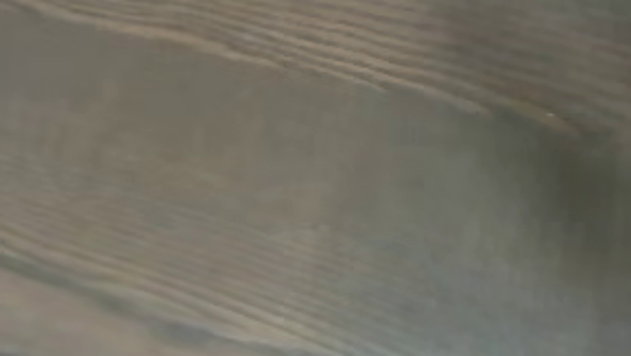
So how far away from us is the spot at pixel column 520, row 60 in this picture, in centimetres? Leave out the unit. 47.7
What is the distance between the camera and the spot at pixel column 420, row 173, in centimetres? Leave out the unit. 47.1
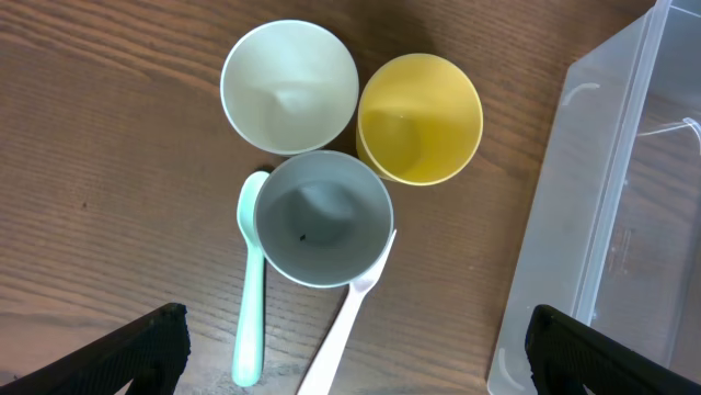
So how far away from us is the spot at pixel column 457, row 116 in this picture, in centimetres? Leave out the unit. 23.1
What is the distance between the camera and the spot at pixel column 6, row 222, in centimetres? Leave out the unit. 25.4
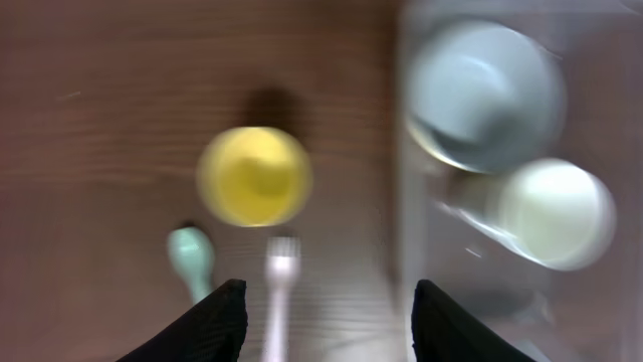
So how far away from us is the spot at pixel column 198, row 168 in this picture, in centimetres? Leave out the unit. 33.9
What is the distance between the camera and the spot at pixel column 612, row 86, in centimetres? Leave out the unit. 33.1
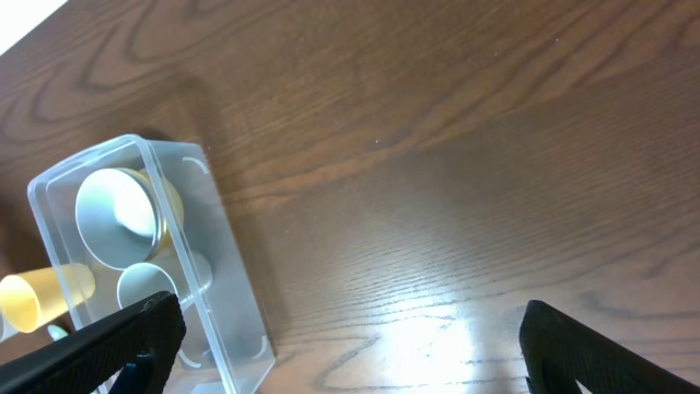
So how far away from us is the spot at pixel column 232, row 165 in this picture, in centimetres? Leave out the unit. 42.2
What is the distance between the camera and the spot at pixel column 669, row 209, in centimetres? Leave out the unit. 29.9
